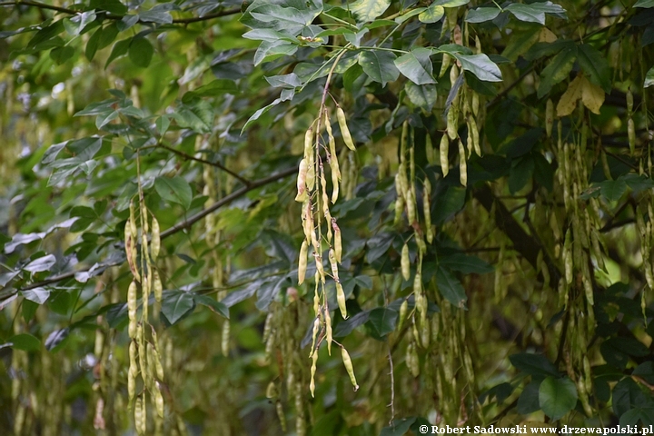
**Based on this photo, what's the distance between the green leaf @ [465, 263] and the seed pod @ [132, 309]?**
38.2cm

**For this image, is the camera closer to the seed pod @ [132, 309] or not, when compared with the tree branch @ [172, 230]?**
Yes

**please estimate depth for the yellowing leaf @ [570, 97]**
The yellowing leaf @ [570, 97] sits about 116.0cm away.

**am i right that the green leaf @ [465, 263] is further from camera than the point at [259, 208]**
No

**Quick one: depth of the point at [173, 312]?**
The point at [173, 312] sits about 117.0cm away.

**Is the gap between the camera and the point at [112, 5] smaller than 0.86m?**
No

